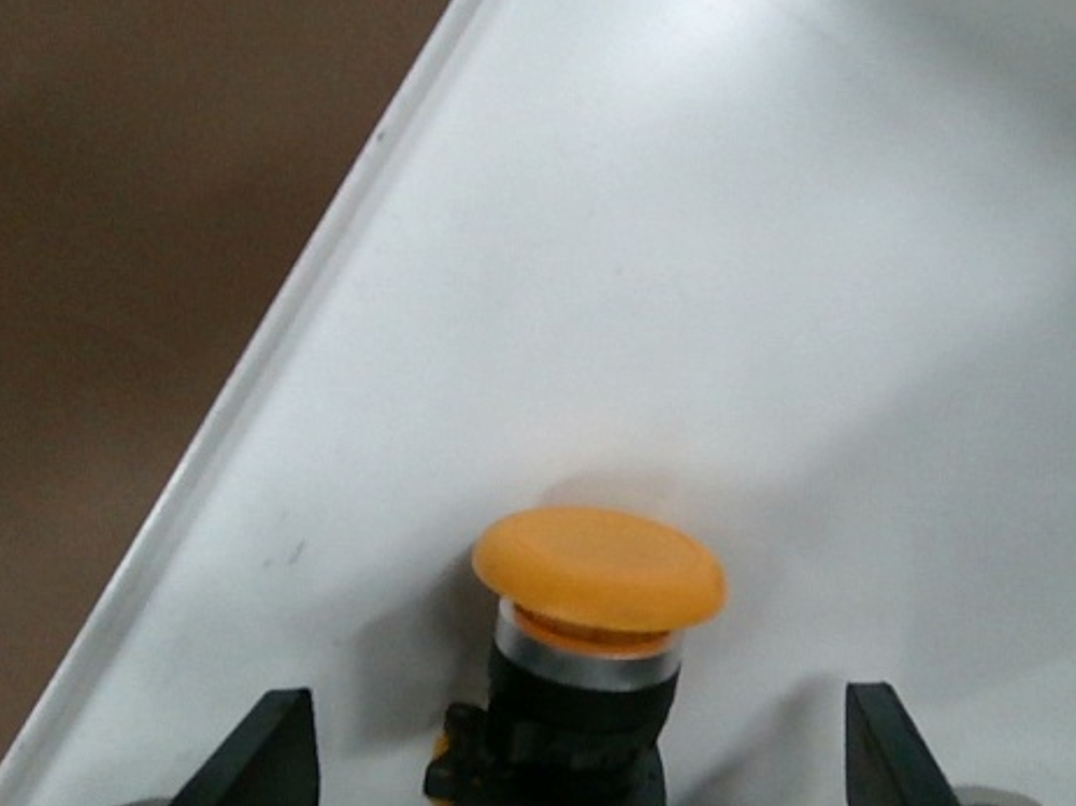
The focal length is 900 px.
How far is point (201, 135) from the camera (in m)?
0.153
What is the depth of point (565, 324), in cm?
15.7
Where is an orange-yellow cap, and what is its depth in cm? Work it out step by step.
Location: (596, 567)
Opposite edges: (475, 553), (724, 584)
Span in the image = √((724 - 475)² + (584 - 553)²) = 251 px
True span ≈ 3.9 cm
Distance from the camera = focal length × true span / span in the image = 900 × 3.9 / 251 = 14.0 cm
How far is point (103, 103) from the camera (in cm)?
15.2
